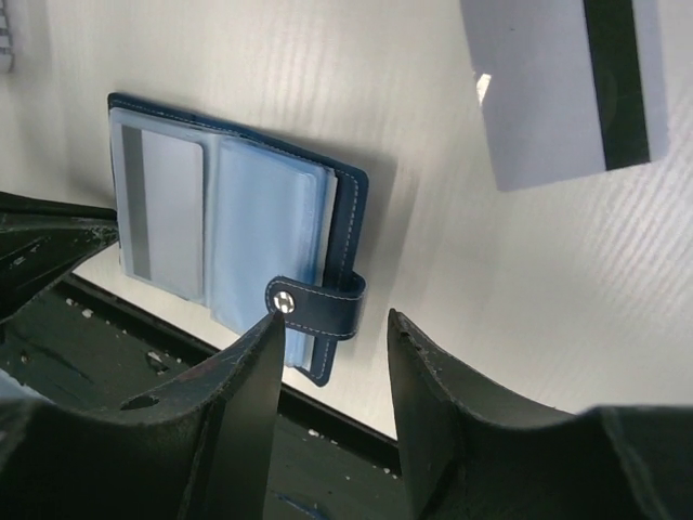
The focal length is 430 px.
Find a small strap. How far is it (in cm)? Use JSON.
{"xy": [326, 313], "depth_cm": 16.7}
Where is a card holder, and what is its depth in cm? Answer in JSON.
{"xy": [239, 221], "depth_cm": 20.1}
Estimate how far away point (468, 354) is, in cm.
18.8
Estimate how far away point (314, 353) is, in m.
0.191
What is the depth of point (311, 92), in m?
0.177
